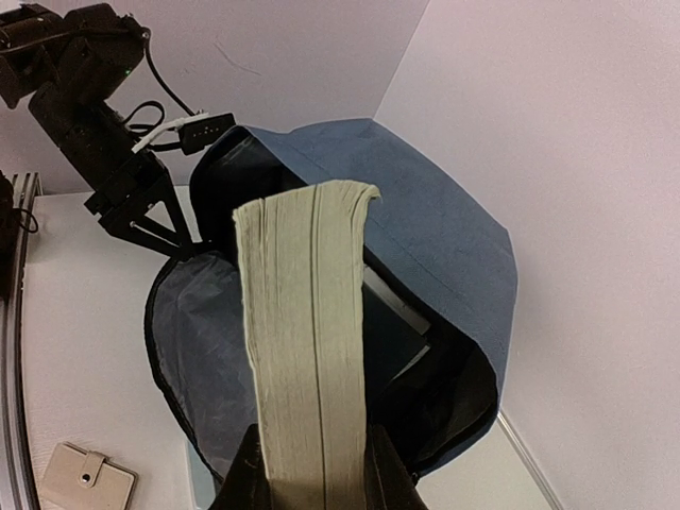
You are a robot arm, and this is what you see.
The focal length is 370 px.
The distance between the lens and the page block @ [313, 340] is 8.1 cm.
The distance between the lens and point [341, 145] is 25.3 cm.
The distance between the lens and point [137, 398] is 40.3 cm.
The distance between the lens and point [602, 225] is 45.1 cm.
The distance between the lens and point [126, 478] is 31.7 cm.
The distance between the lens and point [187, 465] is 36.9 cm.
